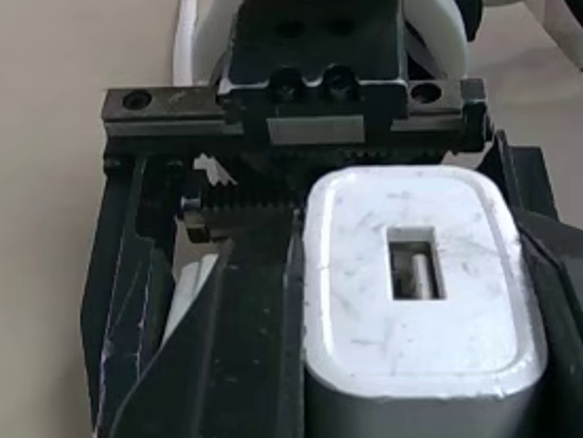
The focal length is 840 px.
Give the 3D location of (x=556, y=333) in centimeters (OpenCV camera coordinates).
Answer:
(2.4, 1.0, 7.4)

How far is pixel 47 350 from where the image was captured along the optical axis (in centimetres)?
18.7

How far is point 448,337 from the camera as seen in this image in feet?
0.243

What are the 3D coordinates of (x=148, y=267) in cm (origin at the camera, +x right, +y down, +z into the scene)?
(-2.6, 0.9, 15.4)

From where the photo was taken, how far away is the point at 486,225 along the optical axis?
86mm

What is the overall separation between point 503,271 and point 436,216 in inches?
0.42

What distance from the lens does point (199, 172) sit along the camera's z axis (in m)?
0.181

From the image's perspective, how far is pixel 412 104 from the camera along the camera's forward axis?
16.0 cm

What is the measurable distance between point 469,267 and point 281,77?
8.7 cm

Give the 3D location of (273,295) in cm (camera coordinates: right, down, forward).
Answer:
(-0.2, 0.7, 7.8)

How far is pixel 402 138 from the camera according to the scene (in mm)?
161

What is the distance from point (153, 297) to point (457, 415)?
0.290 feet

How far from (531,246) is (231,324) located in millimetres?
32

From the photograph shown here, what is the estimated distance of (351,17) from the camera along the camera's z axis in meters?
0.167

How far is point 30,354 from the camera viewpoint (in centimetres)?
18.6

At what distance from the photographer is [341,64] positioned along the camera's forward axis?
0.517 ft
